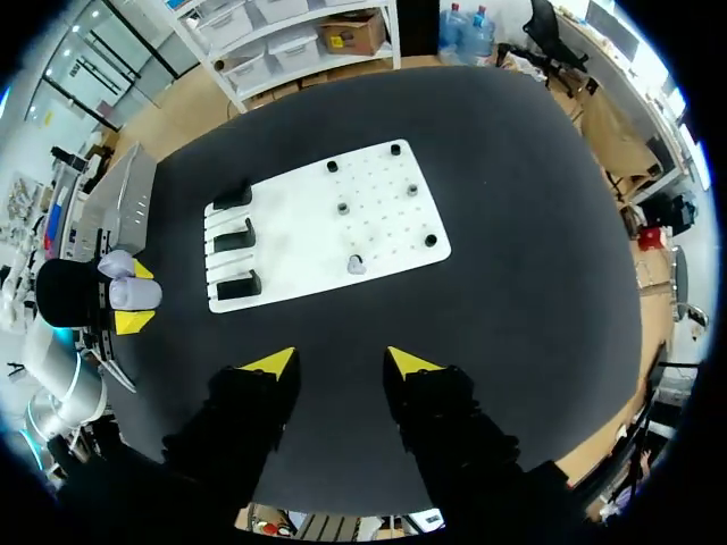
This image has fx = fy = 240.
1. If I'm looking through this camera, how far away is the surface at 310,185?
approximately 10.9 inches
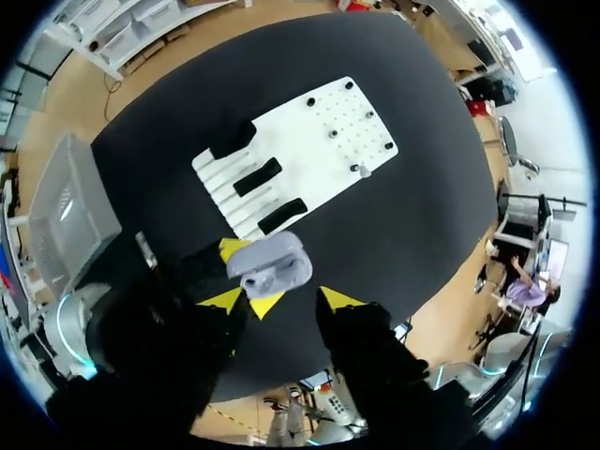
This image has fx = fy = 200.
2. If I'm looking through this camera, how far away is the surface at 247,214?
approximately 10.8 inches
